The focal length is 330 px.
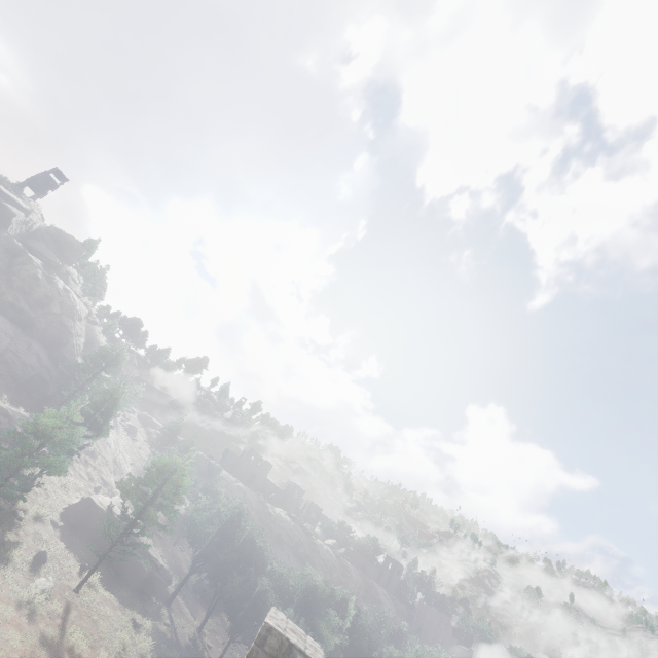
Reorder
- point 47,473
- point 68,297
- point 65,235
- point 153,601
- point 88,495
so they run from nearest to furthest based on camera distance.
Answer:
point 47,473 → point 153,601 → point 88,495 → point 68,297 → point 65,235

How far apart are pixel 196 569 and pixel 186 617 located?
18.7 ft

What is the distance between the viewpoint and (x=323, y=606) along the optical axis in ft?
122

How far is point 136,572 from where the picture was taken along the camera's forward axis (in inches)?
1262

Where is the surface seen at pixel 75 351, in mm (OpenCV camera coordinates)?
(-37793, 3296, 49062)

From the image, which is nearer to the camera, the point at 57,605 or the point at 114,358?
the point at 57,605

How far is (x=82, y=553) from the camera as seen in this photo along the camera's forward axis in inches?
1139

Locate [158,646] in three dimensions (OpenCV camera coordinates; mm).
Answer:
(-14602, 27220, 28234)

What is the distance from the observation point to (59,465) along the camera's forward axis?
71.2 feet

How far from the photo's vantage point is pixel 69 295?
156 ft

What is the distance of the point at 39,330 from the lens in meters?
44.3

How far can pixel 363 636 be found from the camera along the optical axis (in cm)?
4050

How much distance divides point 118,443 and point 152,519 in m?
41.1

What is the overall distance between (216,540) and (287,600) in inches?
419

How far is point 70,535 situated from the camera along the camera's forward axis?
1159 inches

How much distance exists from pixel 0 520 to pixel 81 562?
25.5 ft

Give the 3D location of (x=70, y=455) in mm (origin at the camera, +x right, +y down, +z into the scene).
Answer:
(-24008, 11789, 30547)

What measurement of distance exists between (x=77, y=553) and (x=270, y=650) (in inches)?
1332

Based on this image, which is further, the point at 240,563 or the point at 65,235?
the point at 65,235

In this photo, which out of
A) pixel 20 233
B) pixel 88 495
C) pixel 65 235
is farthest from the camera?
pixel 65 235

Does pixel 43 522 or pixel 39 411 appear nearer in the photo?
pixel 43 522

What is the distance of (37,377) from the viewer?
42531 mm

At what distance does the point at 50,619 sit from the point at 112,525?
5751 mm
